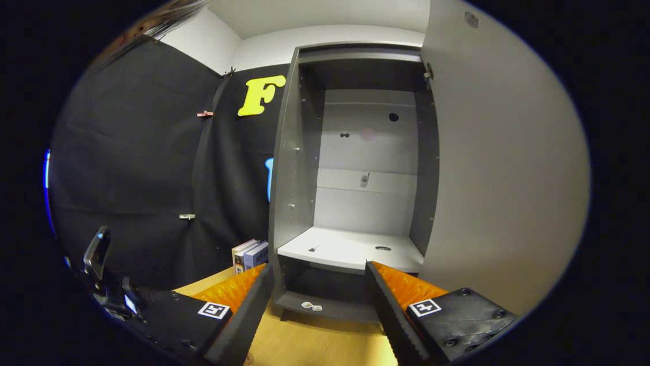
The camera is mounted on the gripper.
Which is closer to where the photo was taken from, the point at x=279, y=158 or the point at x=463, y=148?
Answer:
point at x=463, y=148
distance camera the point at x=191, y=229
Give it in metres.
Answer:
0.870
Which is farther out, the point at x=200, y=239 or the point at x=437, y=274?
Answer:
point at x=200, y=239
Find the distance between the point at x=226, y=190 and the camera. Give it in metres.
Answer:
0.891
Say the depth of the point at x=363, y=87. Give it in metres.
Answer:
0.607
